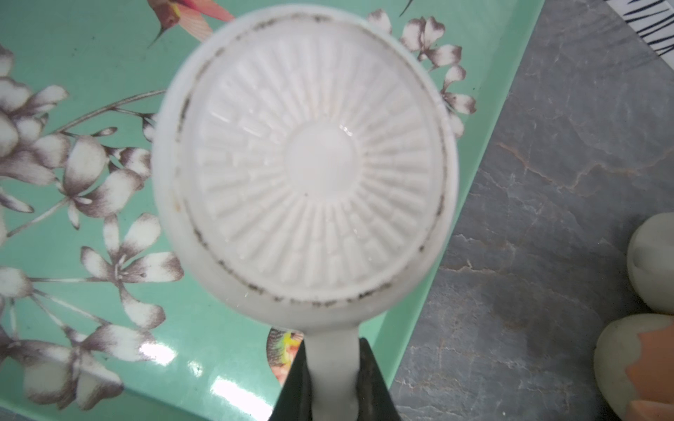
- How far is the surface at <464, 269> from me, looking through this camera, in cm? Round it. Say it as you would aloud.
- eighteen centimetres
- Measure the straight-line distance from the surface at <550, 259> to the surface at <464, 269>. Answer in cm. Round it. Say it as you would aloud.
- eight centimetres
- What's the depth of the surface at <550, 259> in this frame, in cm? Round it. Say it as you would aloud.
- twenty centimetres
- For this image, is the camera closer to the surface at <447, 70> or not, when compared with the surface at <242, 399>? Answer yes or no.
- no
- Is the surface at <113, 88> further back in the scene than the surface at <598, 114>? Answer yes or no.
- no
